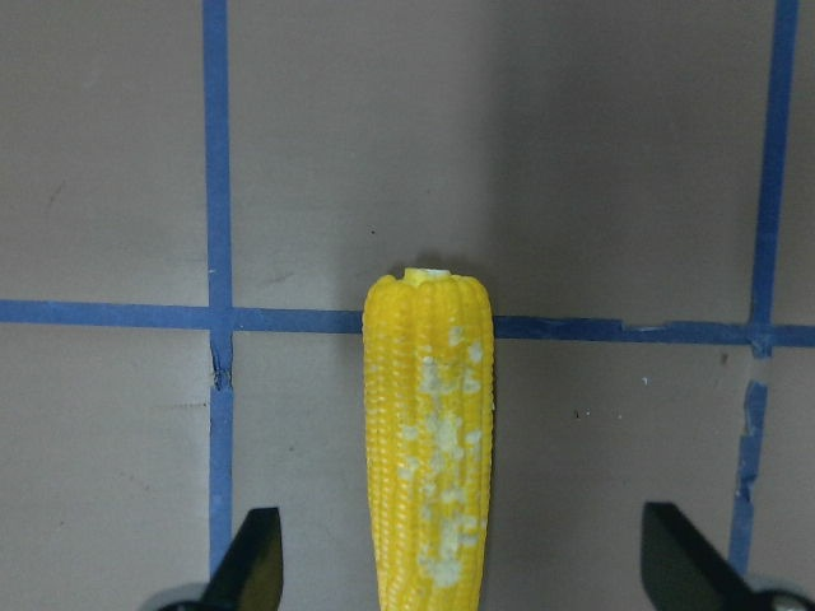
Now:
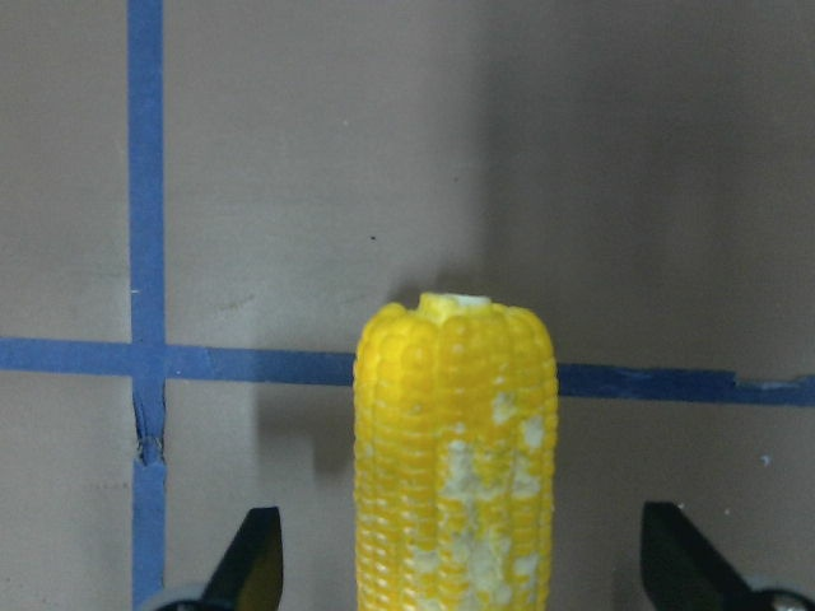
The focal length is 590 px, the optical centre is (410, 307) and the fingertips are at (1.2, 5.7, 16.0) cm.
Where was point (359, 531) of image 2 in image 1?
[368, 422]
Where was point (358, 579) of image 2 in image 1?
[367, 455]
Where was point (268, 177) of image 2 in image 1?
[302, 192]
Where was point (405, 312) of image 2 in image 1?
[395, 280]
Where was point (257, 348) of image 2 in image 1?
[296, 308]
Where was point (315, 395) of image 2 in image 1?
[336, 339]
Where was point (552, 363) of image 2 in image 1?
[488, 311]
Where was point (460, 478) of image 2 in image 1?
[429, 380]
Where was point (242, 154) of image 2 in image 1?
[284, 177]
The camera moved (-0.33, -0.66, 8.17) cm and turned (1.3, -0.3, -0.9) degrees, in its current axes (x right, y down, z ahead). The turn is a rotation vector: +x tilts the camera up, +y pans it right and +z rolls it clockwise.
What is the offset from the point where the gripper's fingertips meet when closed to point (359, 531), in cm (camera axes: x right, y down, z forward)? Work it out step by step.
In image 1: (368, 422)
Lens distortion: small
With the camera's turn undone = (368, 422) rotated by (-1.3, 0.3, 0.9) degrees = (369, 435)
Shift in y = 435 - 531 = -96 px
Pixels from centre = 435 - 307 = 128 px
Depth = (focal length * move down - pixels from centre * move ahead) / shift = (590 * (-0.66) - 128 * 8.17) / (-96) = (-389.4 - 1045.76) / (-96) = -1435.16 / (-96) = 14.9 cm
Right of the camera = (x - centre x) * depth / focal length = (359 - 410) * 14.9 / 590 = -1.3 cm
Down from the camera = (y - centre y) * depth / focal length = (531 - 307) * 14.9 / 590 = 5.7 cm
Offset = (right, down, depth) - fingertips = (-1.3, 5.7, 14.9) - (1.2, 5.7, 16.0) = (-2.5, 0.0, -1.1) cm
Would closing now pinch that exact spot? maybe
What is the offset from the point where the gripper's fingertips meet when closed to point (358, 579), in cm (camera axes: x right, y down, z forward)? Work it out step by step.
In image 1: (367, 455)
Lens distortion: small
With the camera's turn undone = (367, 455) rotated by (-1.3, 0.3, 0.9) degrees = (367, 469)
Shift in y = 469 - 579 = -110 px
Pixels from centre = 469 - 307 = 162 px
Depth = (focal length * move down - pixels from centre * move ahead) / shift = (590 * (-0.66) - 162 * 8.17) / (-110) = (-389.4 - 1323.54) / (-110) = -1712.94 / (-110) = 15.6 cm
Right of the camera = (x - centre x) * depth / focal length = (358 - 410) * 15.6 / 590 = -1.4 cm
Down from the camera = (y - centre y) * depth / focal length = (579 - 307) * 15.6 / 590 = 7.2 cm
Offset = (right, down, depth) - fingertips = (-1.4, 7.2, 15.6) - (1.2, 5.7, 16.0) = (-2.6, 1.5, -0.4) cm
Would closing now pinch that exact spot? maybe
